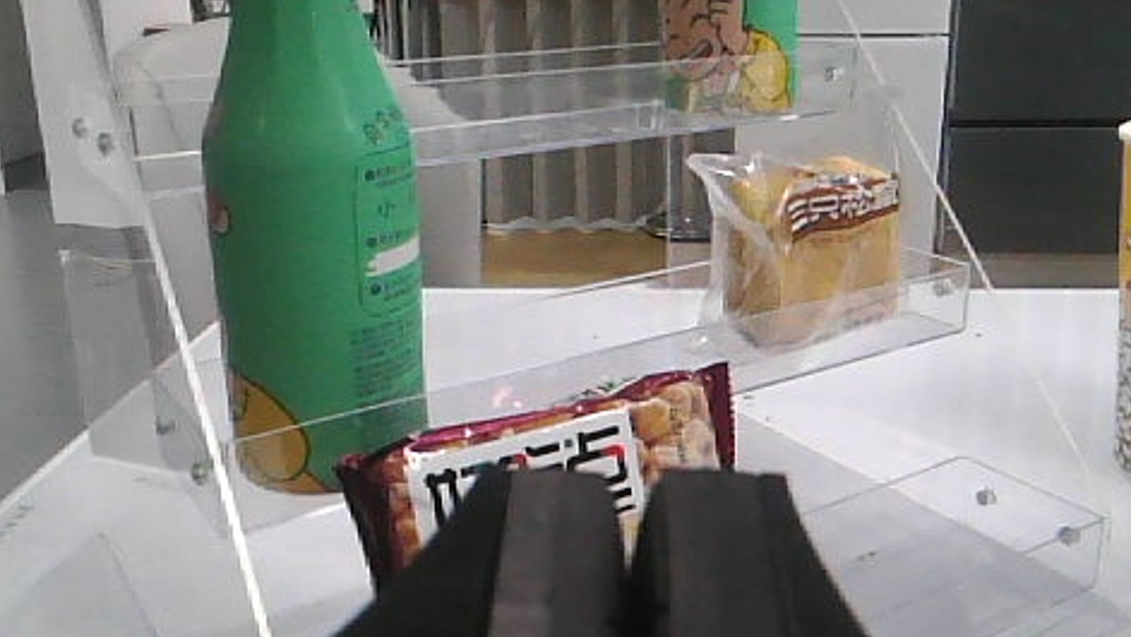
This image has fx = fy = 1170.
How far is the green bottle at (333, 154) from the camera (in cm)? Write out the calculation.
Physical span ≈ 6.3 cm
Edges: (204, 164), (412, 149)
Span in the image = √((412 - 204)² + (164 - 149)²) = 209 px
Distance = focal length · physical span / span in the image = 1170 · 6.3 / 209 = 35.3 cm
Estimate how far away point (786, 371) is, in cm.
48.9
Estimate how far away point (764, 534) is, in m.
0.10
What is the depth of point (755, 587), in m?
0.09
